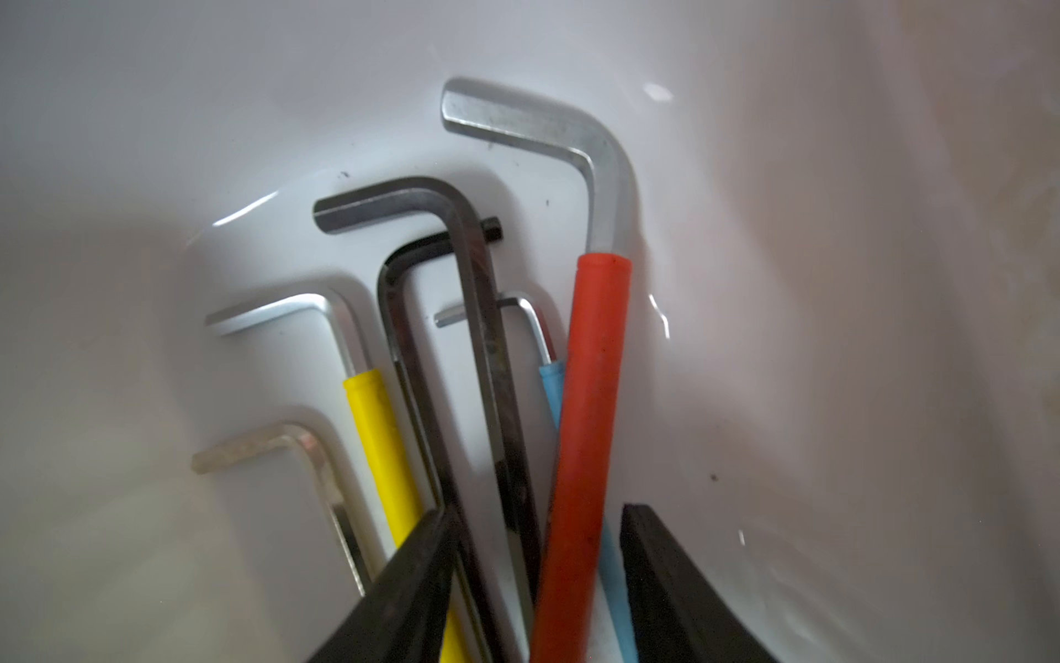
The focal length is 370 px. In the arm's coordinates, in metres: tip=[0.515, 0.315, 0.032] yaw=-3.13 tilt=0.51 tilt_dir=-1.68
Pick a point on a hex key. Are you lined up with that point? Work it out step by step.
Hex key: at (292, 436)
Where the gripper would land: (531, 532)
Error right in the image ≈ -0.066 m
Error up in the image ≈ 0.023 m
Image right, in the arm's axes = (cos(yaw), sin(yaw)) = (cos(-3.13), sin(-3.13)) = (-1.000, -0.012)
Image up, in the arm's axes = (-sin(yaw), cos(yaw)) = (0.012, -1.000)
Move = error right × image right + error up × image up = -0.066 × (-1.000, -0.012) + 0.023 × (0.012, -1.000) = (0.066, -0.022) m
New position = tip + move = (0.515, 0.315) + (0.066, -0.022) = (0.581, 0.293) m
Length of the move = √(0.066² + (-0.022)²) = 0.070 m
Lined up (within 0.02 m)? 0.070 ≥ 0.02, so no
